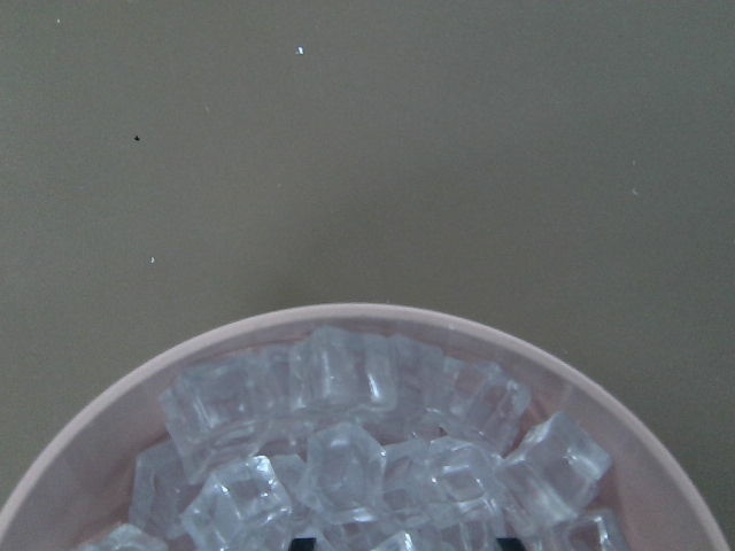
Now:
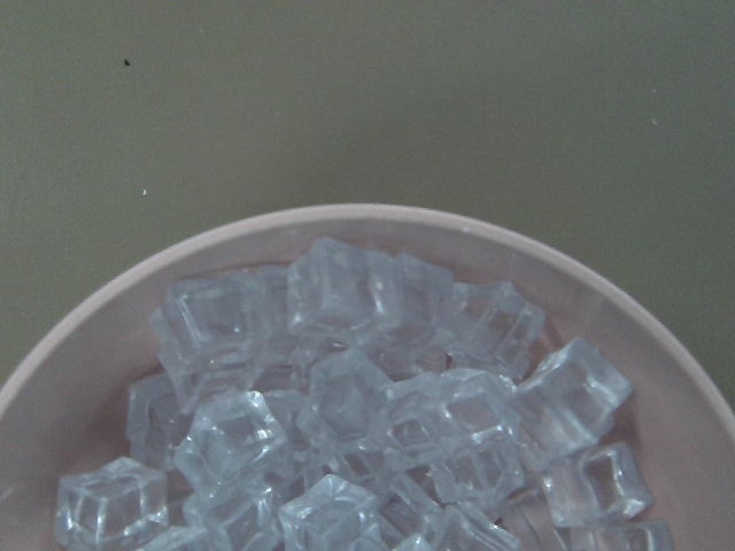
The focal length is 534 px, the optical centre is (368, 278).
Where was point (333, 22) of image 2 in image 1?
[332, 99]
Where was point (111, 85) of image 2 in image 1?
[122, 159]
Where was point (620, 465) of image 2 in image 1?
[606, 530]
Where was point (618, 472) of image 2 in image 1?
[604, 536]
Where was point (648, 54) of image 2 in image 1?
[628, 128]
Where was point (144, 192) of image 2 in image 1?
[152, 260]
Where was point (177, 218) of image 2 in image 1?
[183, 285]
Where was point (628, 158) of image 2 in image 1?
[611, 226]
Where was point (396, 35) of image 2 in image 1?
[391, 111]
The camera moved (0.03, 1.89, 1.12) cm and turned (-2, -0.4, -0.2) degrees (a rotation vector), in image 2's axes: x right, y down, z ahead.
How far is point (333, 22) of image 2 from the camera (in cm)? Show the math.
Match in image 1: (332, 99)
Lens distortion: small
With the camera's turn undone = (332, 99) rotated by (2, 0.4, 0.2) degrees = (336, 78)
Parallax in y = 78 - 22 = 56 px
Pixels from centre = 78 - 278 = -200 px
Depth = (focal length * move down - pixels from centre * move ahead) / parallax = (534 * 1.89 - (-200) * 1.12) / 56 = (1009.26 - (-224)) / 56 = 1233.26 / 56 = 22.0 cm
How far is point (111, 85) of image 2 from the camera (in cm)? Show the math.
Match in image 1: (122, 159)
Lens distortion: small
With the camera's turn undone = (122, 159) rotated by (2, 0.4, 0.2) degrees = (125, 139)
Parallax in y = 139 - 85 = 54 px
Pixels from centre = 139 - 278 = -139 px
Depth = (focal length * move down - pixels from centre * move ahead) / parallax = (534 * 1.89 - (-139) * 1.12) / 54 = (1009.26 - (-155.68)) / 54 = 1164.94 / 54 = 21.6 cm
